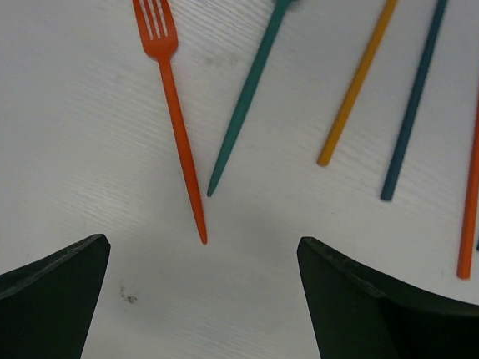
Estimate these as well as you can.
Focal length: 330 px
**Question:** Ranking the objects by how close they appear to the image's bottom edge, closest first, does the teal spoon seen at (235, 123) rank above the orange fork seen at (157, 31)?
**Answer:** yes

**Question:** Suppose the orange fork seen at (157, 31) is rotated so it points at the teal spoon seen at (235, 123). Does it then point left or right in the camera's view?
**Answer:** right

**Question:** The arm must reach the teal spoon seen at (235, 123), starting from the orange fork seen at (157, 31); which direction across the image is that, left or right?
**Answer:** right

